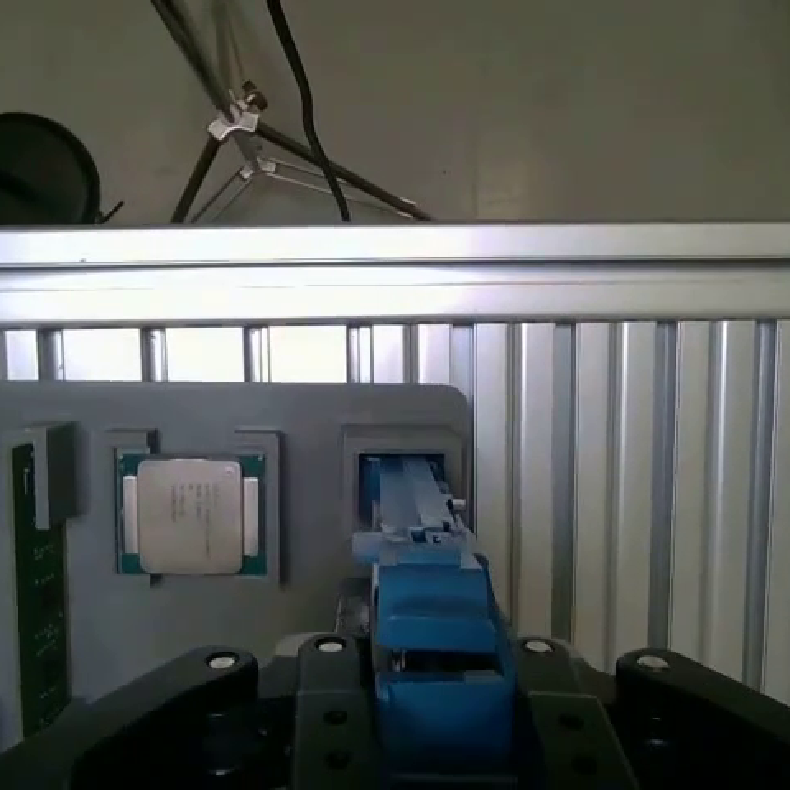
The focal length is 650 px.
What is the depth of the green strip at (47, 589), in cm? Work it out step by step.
Actual size ≈ 1.7 cm
Edges: (17, 591), (65, 589)
Apparent size = √((65 − 17)² + (591 − 589)²) = 48 px
Distance from the camera = focal length × actual size ÷ apparent size = 650 × 1.7 ÷ 48 = 23.0 cm
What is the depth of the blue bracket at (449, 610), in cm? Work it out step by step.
Actual size ≈ 2.2 cm
Edges: (373, 621), (496, 604)
Apparent size = √((496 − 373)² + (621 − 604)²) = 124 px
Distance from the camera = focal length × actual size ÷ apparent size = 650 × 2.2 ÷ 124 = 11.5 cm
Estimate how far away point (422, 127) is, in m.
1.05
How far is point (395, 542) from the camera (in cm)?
13.7
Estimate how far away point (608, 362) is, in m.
0.26
